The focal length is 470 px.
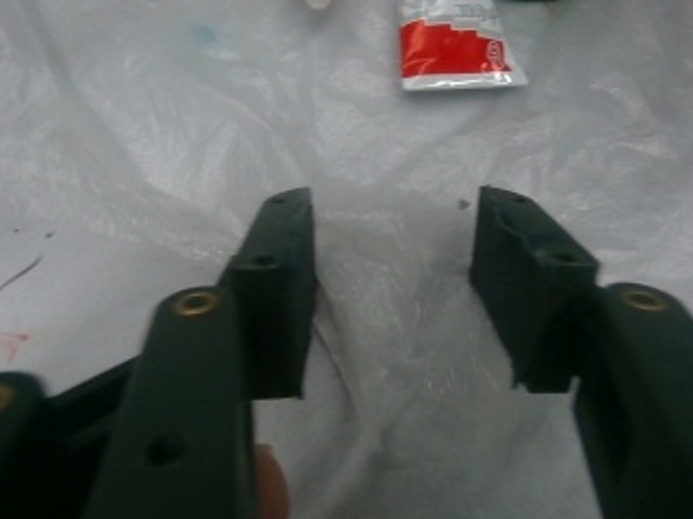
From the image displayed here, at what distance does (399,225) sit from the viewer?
11.1 centimetres

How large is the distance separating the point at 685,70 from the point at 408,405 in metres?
0.122

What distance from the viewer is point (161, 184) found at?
117 millimetres

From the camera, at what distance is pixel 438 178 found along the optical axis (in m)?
0.115

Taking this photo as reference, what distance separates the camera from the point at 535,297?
0.071 metres

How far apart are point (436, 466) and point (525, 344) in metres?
0.033

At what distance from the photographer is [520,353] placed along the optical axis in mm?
76

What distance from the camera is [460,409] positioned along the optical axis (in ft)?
0.309

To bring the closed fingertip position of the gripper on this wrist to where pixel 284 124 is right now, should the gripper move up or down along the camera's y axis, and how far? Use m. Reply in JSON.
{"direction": "up", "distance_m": 0.031}

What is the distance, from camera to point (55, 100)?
0.128 m

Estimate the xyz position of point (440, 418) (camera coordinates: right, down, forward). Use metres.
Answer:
(0.019, 0.032, 0.094)

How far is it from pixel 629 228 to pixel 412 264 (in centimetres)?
5.4

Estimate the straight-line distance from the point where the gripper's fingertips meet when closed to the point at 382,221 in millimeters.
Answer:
6

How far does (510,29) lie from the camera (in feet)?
0.442

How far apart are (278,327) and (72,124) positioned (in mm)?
91

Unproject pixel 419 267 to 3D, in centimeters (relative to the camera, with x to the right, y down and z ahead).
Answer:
(1.7, 0.2, 10.7)

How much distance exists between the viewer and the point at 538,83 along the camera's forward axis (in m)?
0.127

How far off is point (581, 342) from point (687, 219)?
0.216 ft

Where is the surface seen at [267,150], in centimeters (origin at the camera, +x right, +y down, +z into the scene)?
(-2.0, -2.8, 12.0)

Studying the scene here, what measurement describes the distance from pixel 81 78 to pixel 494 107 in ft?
0.368

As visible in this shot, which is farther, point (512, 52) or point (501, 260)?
point (512, 52)

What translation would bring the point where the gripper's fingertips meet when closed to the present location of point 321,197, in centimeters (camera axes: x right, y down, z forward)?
(-1.6, -1.0, 0.7)

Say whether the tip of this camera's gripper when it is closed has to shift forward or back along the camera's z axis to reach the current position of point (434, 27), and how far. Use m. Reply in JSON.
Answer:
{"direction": "forward", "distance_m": 0.021}

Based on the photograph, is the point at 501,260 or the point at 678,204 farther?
the point at 678,204

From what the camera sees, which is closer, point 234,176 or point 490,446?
point 490,446
